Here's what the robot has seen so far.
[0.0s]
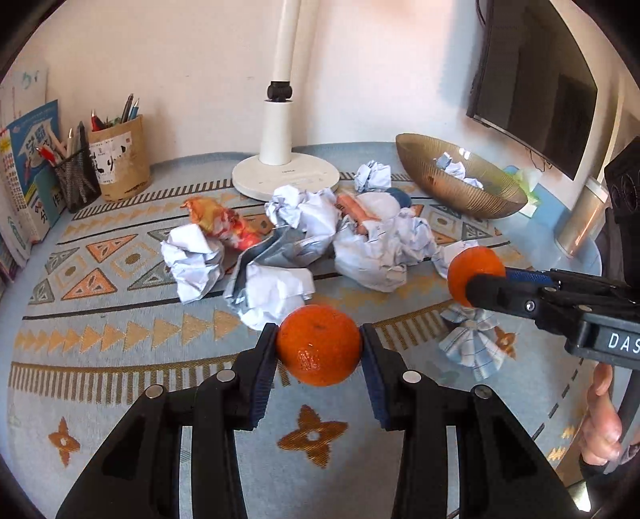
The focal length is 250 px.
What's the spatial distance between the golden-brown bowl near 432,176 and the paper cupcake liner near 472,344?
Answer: Approximately 234 mm
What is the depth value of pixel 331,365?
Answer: Approximately 96 mm
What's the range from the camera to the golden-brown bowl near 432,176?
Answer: Approximately 299 mm
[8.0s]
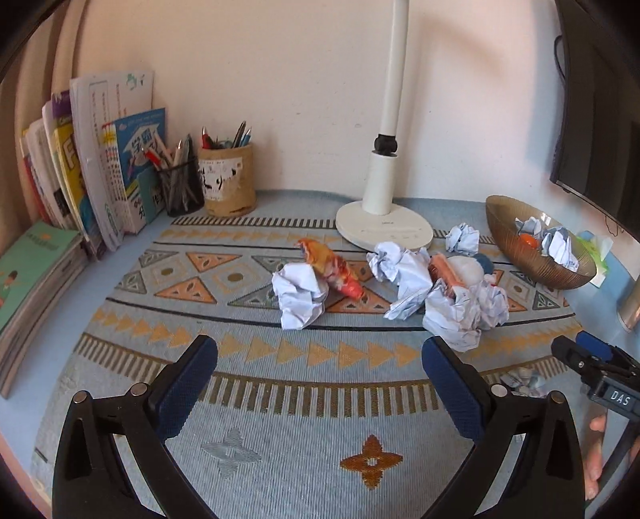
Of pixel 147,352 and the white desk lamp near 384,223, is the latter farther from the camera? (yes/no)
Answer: Yes
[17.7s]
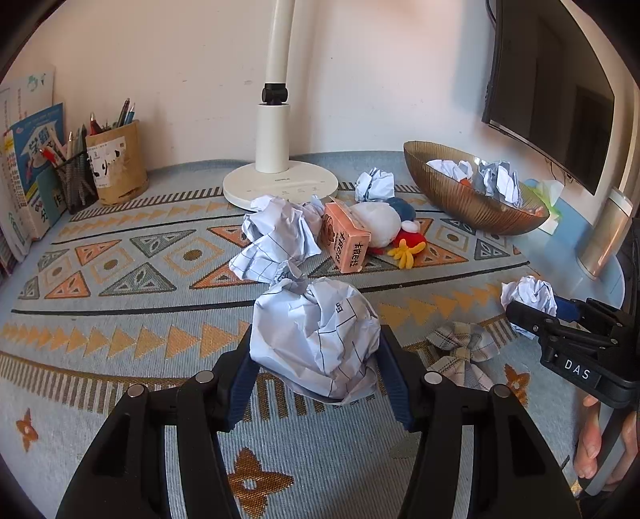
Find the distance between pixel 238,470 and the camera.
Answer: Approximately 91 mm
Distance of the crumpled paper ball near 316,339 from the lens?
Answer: Approximately 87 mm
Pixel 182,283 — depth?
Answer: Approximately 184 mm
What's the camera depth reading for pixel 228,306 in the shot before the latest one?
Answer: Approximately 243 mm
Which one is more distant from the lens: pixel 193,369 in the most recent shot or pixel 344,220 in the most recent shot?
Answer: Pixel 344,220 in the most recent shot
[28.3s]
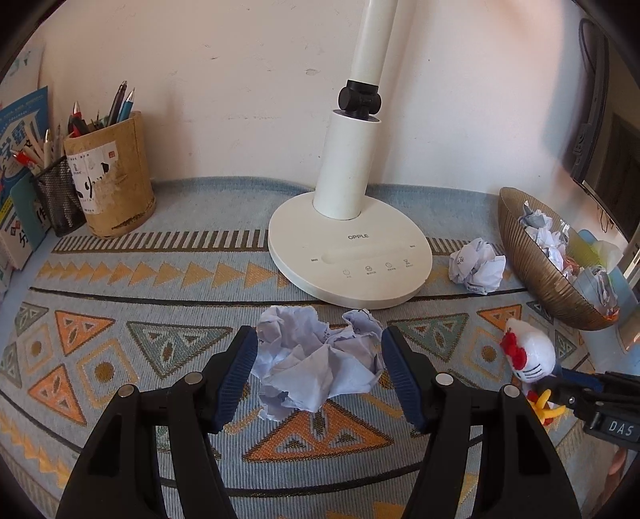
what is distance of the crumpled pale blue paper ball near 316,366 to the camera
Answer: Approximately 100 mm
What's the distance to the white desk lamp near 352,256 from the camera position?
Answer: Approximately 201 mm
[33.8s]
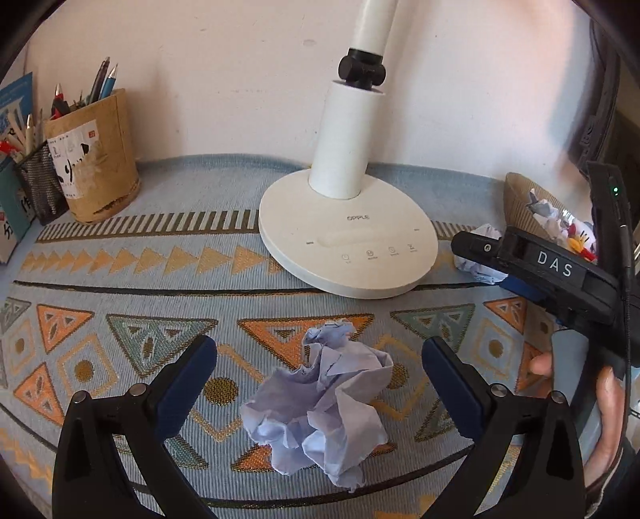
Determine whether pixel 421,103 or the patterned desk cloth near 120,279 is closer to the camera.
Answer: The patterned desk cloth near 120,279
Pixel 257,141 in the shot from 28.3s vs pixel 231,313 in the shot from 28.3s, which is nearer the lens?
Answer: Pixel 231,313 in the shot from 28.3s
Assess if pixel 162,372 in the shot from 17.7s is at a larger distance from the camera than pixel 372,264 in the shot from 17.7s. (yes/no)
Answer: No
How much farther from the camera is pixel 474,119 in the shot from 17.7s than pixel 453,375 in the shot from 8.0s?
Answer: 313 mm
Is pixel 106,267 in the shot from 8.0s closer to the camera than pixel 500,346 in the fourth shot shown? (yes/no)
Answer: No
